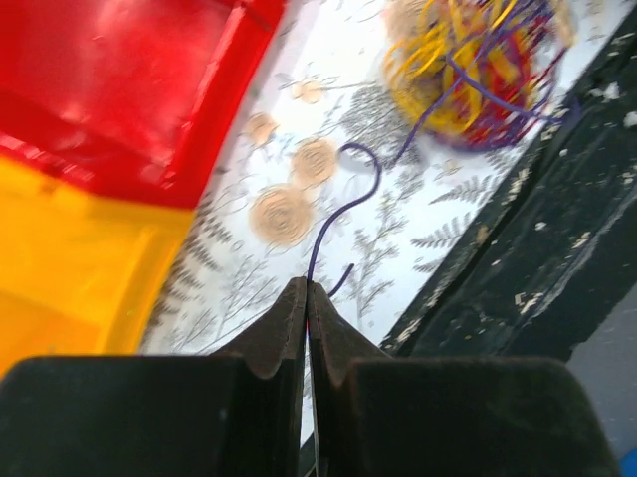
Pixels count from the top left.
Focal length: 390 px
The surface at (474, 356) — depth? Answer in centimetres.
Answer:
30.7 cm
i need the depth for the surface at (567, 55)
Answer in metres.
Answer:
0.244 m
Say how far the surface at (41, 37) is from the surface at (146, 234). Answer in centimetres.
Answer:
12.6 cm
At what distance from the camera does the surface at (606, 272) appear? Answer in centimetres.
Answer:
29.1 cm
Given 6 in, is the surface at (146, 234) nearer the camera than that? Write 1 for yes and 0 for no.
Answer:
0
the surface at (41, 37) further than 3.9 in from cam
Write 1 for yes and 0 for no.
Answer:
1
